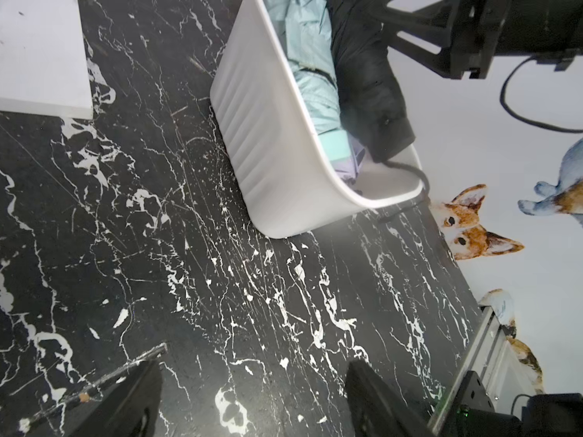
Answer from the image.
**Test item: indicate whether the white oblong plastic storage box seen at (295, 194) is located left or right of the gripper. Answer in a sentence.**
Horizontally, the white oblong plastic storage box is offset from the gripper to the right.

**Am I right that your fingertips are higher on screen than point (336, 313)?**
No.

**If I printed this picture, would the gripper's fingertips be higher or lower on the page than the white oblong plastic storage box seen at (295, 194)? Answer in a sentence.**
In the picture, the gripper's fingertips appear lower than the white oblong plastic storage box seen at (295, 194).

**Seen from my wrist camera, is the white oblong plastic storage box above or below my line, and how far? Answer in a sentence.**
The up/down move of the end effector in its own frame that lines it up with the white oblong plastic storage box is 0.007 metres up.

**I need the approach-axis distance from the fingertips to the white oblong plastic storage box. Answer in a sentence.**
For the fingertips to be even with the white oblong plastic storage box, the arm must advance 0.158 metres.

